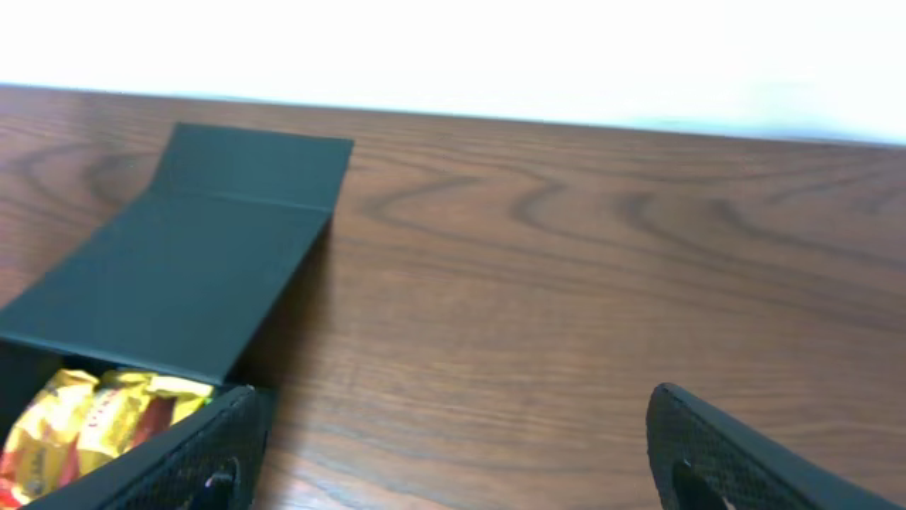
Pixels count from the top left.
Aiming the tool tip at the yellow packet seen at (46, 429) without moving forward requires 30.4 cm left and 19.2 cm down.
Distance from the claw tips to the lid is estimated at 34.6 cm.
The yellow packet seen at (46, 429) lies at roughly 34.2 cm from the camera.
